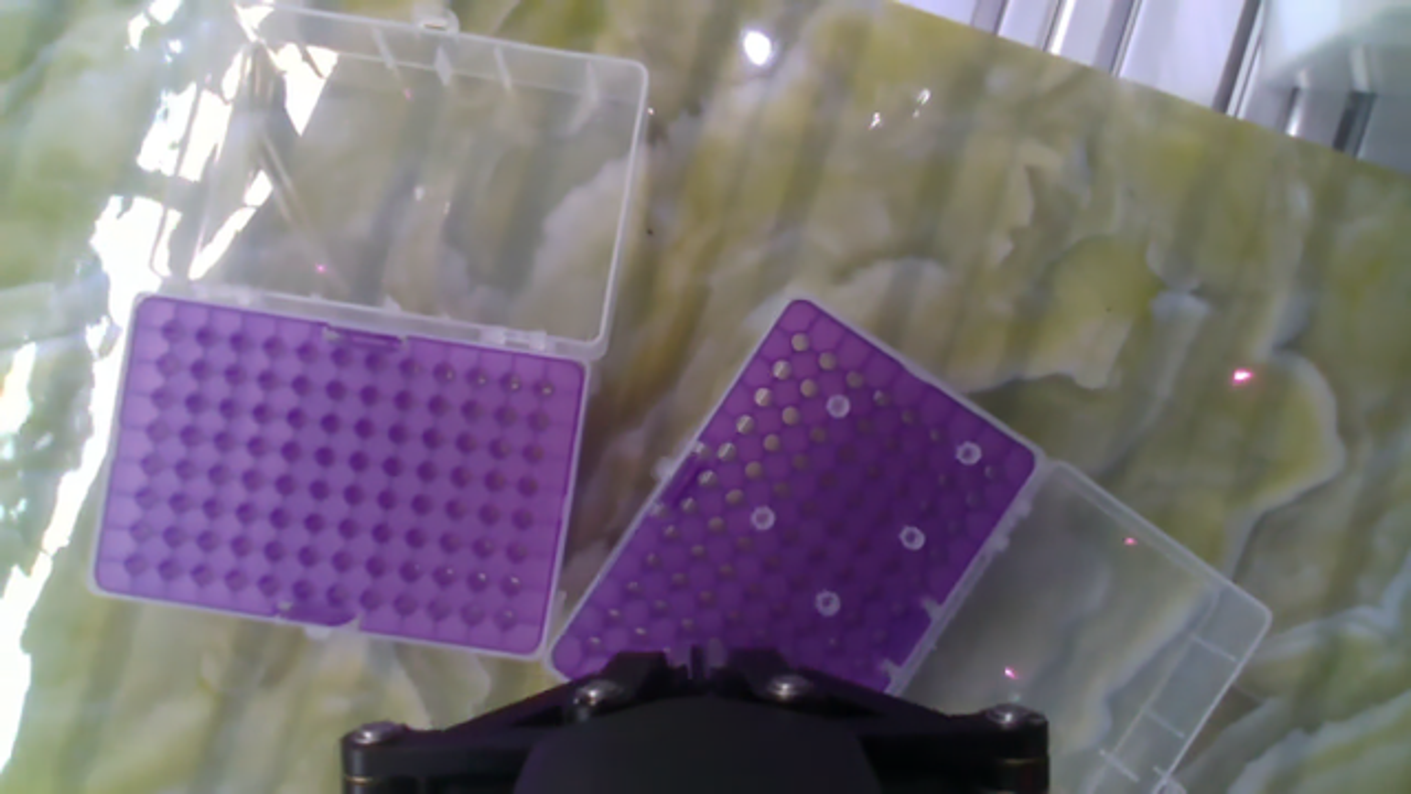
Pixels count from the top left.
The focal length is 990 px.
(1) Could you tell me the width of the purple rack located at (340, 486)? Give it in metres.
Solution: 0.078 m
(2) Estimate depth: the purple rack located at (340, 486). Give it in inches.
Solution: 10.4 in
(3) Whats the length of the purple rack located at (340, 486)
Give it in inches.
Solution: 4.7 in
